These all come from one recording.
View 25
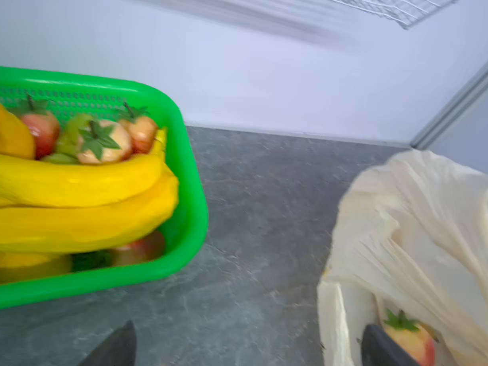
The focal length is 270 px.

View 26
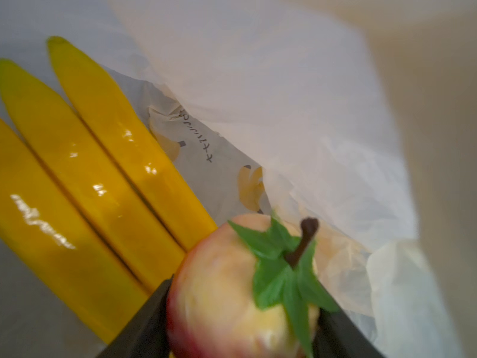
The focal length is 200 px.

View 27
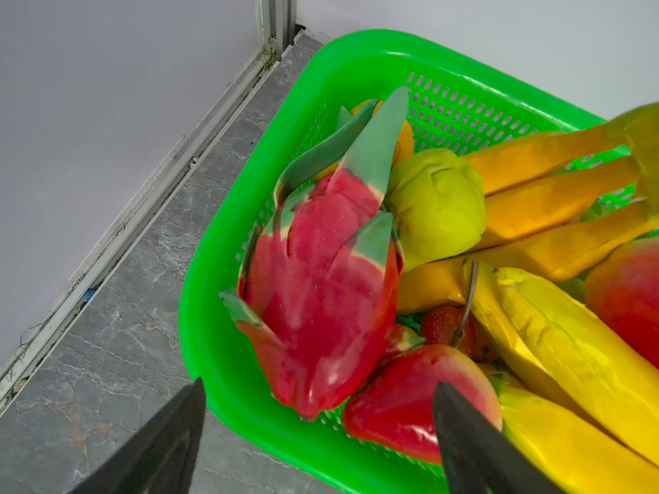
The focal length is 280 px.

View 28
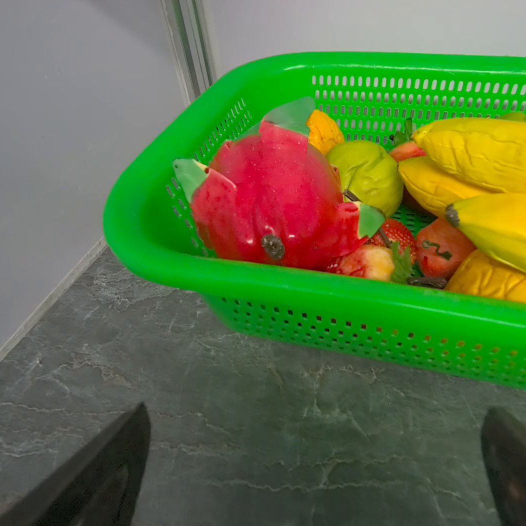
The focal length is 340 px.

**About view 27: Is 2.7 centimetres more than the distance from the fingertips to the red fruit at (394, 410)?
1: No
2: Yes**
1

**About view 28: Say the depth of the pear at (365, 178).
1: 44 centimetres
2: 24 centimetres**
2

